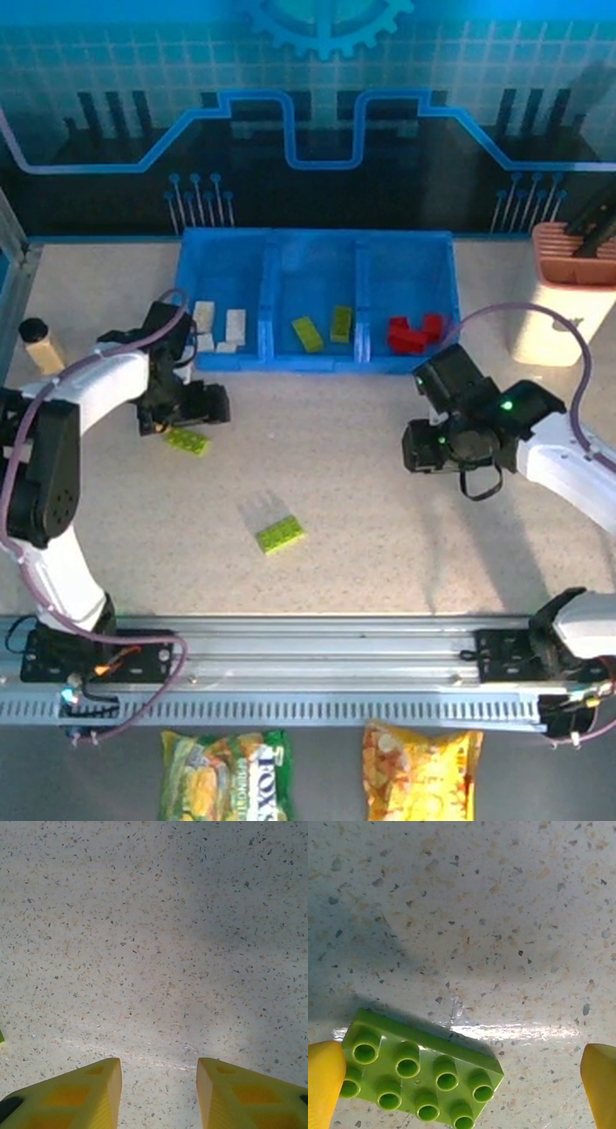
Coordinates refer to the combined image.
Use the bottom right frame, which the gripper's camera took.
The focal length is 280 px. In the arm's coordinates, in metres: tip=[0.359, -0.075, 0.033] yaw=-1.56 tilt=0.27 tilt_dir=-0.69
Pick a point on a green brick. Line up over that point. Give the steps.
Green brick: at (418, 1075)
Spot straight below the gripper: (452, 1024)
Offset right in the image: about -0.014 m
Offset up in the image: about -0.015 m
Image right, in the arm's axes = (cos(yaw), sin(yaw)) = (cos(-1.56), sin(-1.56)) = (0.011, -1.000)
Image up, in the arm's axes = (-sin(yaw), cos(yaw)) = (1.000, 0.011)
Move = offset right * image right + offset up * image up = -0.014 * (0.011, -1.000) + (-0.015) * (1.000, 0.011) = (-0.015, 0.014) m
Target = tip + move = (0.359, -0.075) + (-0.015, 0.014) = (0.344, -0.061) m
Length of the move = sqrt((-0.015)^2 + 0.014^2) = 0.021 m
Lined up to begin with (within 0.02 m)? 0.021 >= 0.02, so no
